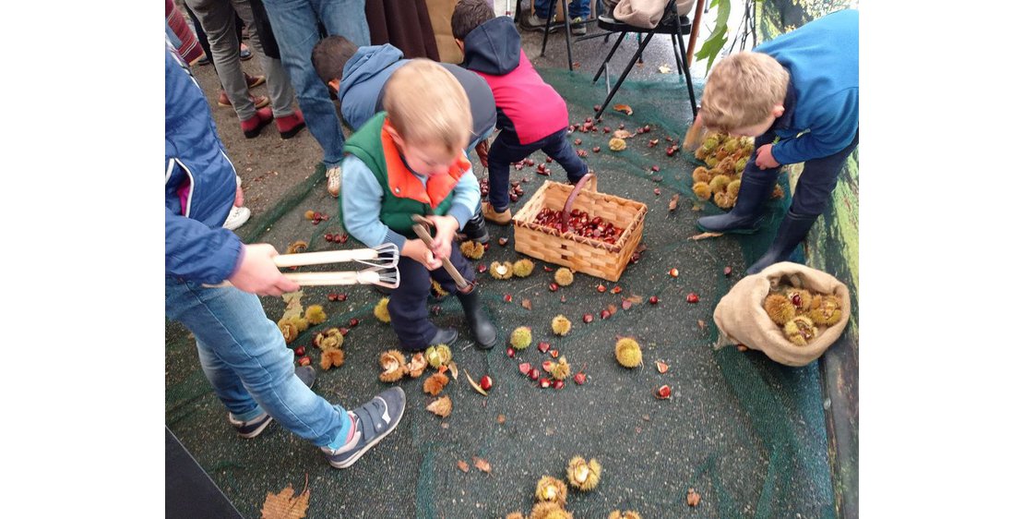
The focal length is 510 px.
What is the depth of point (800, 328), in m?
1.903
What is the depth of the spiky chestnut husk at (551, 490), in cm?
173.5
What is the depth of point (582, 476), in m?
1.777
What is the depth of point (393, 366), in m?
2.146
